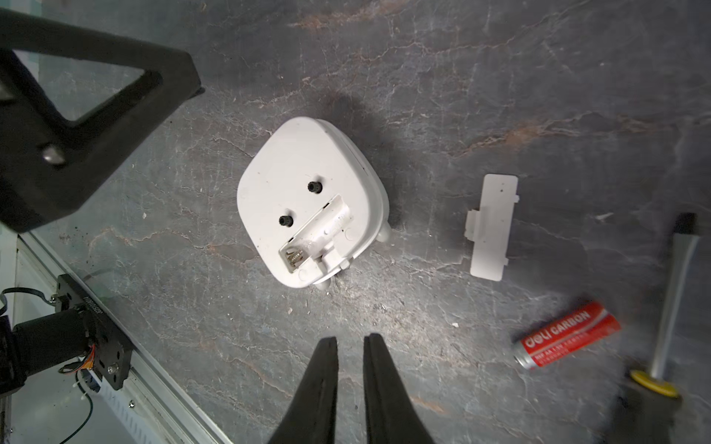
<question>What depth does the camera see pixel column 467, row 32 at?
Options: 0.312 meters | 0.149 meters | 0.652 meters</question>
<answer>0.149 meters</answer>
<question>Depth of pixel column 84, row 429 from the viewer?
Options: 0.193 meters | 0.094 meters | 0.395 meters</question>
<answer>0.395 meters</answer>
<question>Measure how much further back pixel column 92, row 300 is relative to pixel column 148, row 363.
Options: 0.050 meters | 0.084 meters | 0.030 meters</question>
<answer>0.050 meters</answer>
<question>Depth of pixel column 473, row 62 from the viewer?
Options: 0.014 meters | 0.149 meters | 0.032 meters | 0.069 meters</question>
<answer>0.149 meters</answer>
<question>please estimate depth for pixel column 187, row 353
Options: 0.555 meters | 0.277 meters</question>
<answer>0.277 meters</answer>
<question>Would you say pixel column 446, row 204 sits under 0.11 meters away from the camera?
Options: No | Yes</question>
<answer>No</answer>
